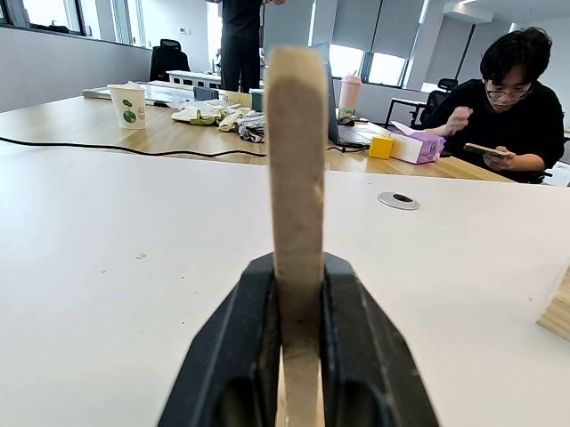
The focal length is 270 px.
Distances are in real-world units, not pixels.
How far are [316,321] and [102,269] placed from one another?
18.3 cm

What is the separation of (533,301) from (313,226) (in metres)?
0.251

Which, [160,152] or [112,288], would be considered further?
[160,152]

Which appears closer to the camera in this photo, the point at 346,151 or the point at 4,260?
the point at 4,260

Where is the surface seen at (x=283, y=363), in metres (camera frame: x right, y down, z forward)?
(-0.003, 0.039, 0.083)

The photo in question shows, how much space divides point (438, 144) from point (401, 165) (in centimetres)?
17.0

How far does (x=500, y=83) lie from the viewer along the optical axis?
0.908 meters

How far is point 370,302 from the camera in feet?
0.216

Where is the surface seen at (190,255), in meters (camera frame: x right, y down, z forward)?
(-0.084, 0.017, 0.217)

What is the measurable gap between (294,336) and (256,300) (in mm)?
20

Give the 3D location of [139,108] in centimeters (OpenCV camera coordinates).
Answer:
(-34.0, -27.7, 59.4)

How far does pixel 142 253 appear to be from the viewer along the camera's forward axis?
0.211m

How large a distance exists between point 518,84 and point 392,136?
568 millimetres

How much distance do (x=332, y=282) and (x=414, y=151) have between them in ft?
2.339

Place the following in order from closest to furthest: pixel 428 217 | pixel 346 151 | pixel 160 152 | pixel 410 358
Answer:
pixel 410 358
pixel 428 217
pixel 160 152
pixel 346 151

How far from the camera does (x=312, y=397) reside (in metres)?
0.091

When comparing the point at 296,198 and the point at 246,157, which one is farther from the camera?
the point at 246,157

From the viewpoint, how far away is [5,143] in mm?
373

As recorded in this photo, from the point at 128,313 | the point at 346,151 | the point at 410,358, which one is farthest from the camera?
the point at 346,151

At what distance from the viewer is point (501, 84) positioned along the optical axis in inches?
35.71

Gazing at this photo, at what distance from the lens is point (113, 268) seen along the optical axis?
0.194 metres

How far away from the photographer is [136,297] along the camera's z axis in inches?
6.86

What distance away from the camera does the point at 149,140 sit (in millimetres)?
498
